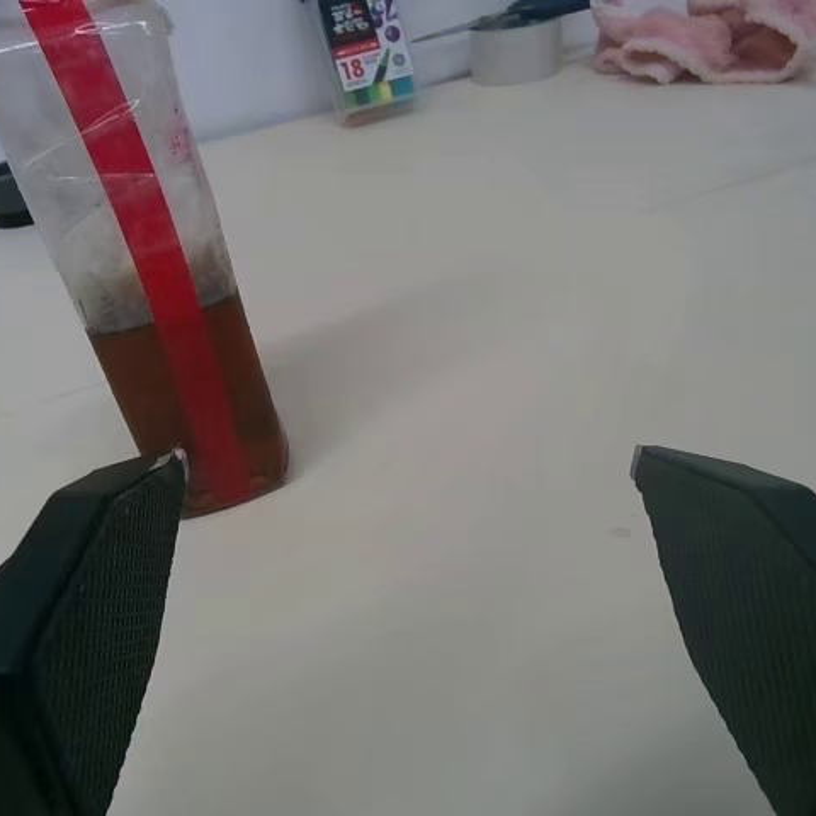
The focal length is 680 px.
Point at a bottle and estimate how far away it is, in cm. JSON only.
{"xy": [73, 77], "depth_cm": 14.3}
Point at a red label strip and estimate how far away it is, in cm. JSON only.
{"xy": [62, 24], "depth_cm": 13.8}
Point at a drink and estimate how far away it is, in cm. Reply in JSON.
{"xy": [133, 357], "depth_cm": 17.6}
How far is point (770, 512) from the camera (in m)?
0.073
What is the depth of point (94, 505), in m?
0.075
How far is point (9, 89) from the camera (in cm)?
14.1
